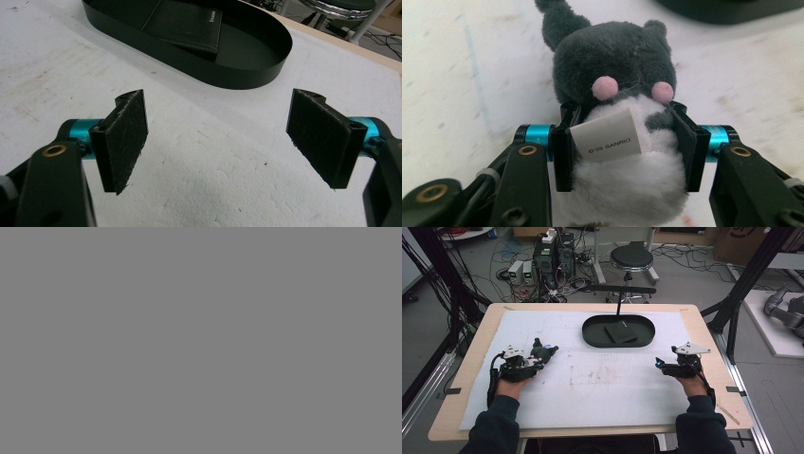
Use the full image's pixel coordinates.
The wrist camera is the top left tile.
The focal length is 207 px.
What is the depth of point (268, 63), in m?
0.27
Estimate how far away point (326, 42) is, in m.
0.32
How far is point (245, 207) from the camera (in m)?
0.15
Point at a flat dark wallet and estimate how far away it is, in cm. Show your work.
Pixel: (190, 25)
Endpoints: (151, 16), (219, 32)
Size in pixels = √((219 - 151)² + (32 - 16)²) = 70 px
Real size ≈ 9.2 cm
Depth = focal length × real size / size in pixels = 207 × 9.2 / 70 = 27.2 cm
